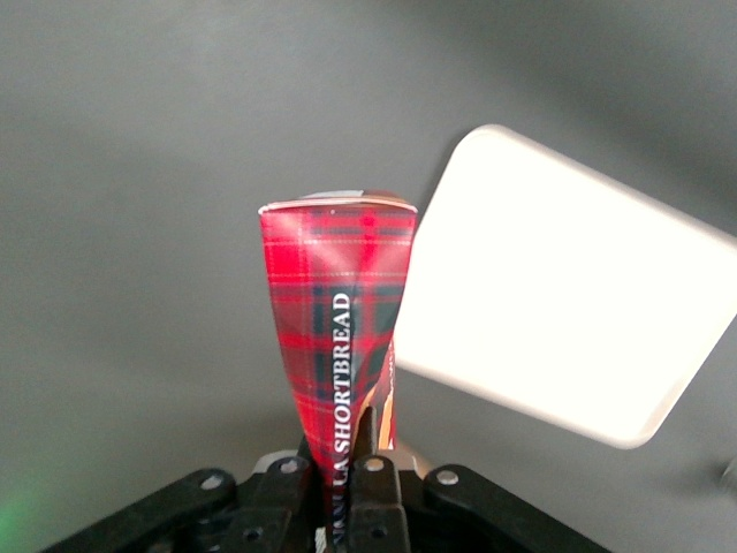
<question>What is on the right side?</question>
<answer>It is a bright, white rectangular light panel.</answer>
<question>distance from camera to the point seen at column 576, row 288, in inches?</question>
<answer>19.5 inches, roughly.</answer>
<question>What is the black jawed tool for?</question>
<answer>Gripping and holding things</answer>
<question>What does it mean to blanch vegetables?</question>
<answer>Boil briefly, then chill quickly</answer>
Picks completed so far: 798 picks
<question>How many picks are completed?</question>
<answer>798 picks have been completed so far.</answer>
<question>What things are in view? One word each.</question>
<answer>Package, light, gripper, ceiling</answer>
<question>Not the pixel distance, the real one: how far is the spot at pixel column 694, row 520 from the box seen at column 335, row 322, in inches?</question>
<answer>Around 28.8 inches, point to point.</answer>
